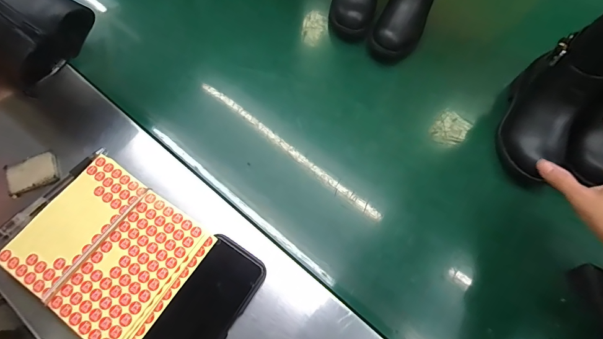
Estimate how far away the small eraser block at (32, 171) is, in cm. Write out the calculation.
Opposite edges: (7, 183), (57, 163)
Actual span ≈ 7.1 cm
Span in pixels = √((57 - 7)² + (183 - 163)²) = 54 px
Focal length ≈ 350 px
Distance = focal length · actual span / span in pixels = 350 · 7.1 / 54 = 46.0 cm
